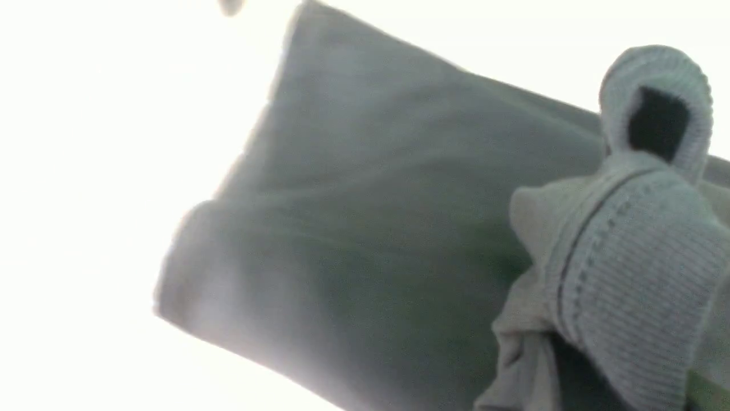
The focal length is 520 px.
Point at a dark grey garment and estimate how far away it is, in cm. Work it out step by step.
Pixel: (345, 263)
Edges: (298, 382), (453, 66)
Apparent span = √((453 − 298)² + (382 − 66)²) = 352 px
True span ≈ 21.5 cm
Depth = focal length × true span / apparent span = 520 × 21.5 / 352 = 31.8 cm
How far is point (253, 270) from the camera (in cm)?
31.1
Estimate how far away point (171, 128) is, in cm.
36.4
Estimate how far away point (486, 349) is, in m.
0.282
